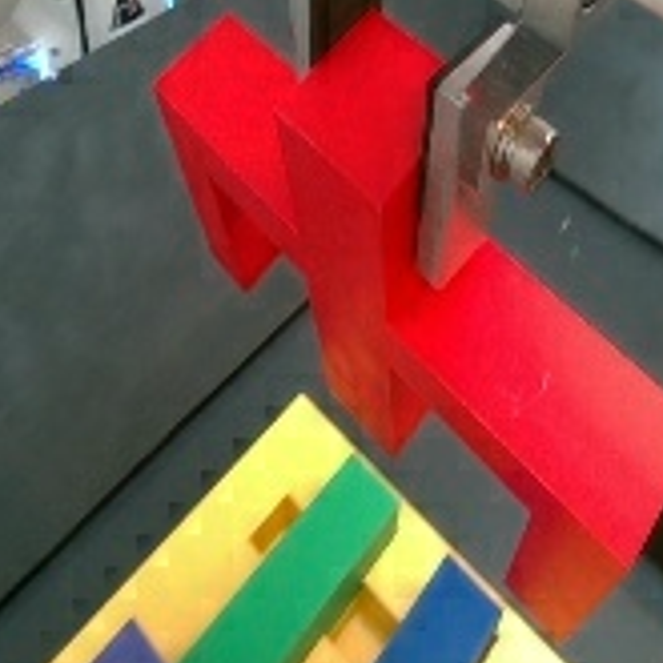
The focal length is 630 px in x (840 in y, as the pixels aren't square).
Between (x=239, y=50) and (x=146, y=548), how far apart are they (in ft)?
1.048

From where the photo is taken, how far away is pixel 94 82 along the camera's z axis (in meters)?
0.449

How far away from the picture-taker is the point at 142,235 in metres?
0.464

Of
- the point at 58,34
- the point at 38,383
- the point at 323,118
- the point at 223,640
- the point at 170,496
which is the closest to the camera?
the point at 323,118

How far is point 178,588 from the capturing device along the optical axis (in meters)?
0.363

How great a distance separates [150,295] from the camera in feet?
1.529

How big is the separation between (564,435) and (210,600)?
275 millimetres

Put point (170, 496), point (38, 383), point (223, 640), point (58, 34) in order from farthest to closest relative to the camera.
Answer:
point (58, 34), point (170, 496), point (38, 383), point (223, 640)

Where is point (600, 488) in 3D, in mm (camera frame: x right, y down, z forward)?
(55, 24, 126)

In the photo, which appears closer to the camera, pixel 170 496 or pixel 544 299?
pixel 544 299

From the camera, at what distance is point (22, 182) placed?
16.59 inches

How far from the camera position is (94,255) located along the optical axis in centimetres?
44.5

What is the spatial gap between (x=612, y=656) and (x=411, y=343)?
33.8 cm

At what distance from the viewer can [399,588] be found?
0.363 metres

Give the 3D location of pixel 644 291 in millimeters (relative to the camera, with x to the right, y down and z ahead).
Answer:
(284, -27, 559)

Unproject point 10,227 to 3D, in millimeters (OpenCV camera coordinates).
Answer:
(-211, -52, 417)

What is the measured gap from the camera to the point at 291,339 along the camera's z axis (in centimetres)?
52.9

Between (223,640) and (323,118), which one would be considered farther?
(223,640)

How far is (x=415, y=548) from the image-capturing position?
376 millimetres

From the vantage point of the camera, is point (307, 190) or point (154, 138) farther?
point (154, 138)

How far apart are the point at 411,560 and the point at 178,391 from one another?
20.3 centimetres

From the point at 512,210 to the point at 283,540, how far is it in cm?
37.7

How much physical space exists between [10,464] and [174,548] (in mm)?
126
